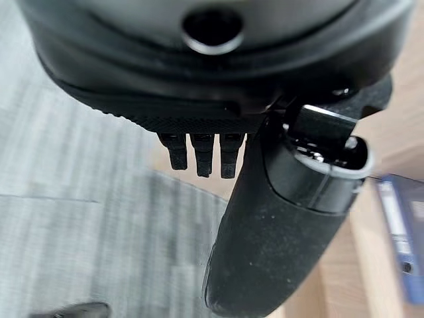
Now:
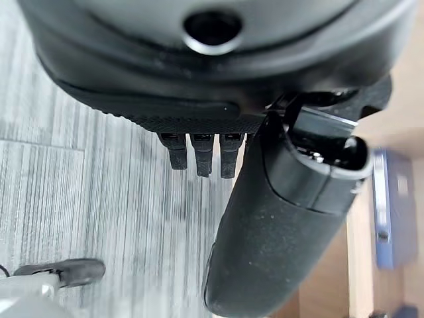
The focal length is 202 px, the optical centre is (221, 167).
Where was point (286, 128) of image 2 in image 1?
on the gripper
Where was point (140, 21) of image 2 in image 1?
on the gripper
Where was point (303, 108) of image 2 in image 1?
on the gripper
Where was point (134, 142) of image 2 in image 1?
[143, 191]
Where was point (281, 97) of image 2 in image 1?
on the gripper
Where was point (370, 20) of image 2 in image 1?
on the gripper
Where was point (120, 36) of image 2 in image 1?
on the gripper
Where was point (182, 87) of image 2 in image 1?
on the gripper
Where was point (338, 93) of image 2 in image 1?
on the gripper
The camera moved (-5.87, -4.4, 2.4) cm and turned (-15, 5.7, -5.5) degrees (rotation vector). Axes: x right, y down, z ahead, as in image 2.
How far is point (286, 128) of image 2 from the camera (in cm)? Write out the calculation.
In image 1: it moves with the camera, so can't triangulate
Estimated depth ≈ 5.9 cm
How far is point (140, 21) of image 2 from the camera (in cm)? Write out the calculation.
In image 1: it moves with the camera, so can't triangulate
Estimated depth ≈ 4.4 cm
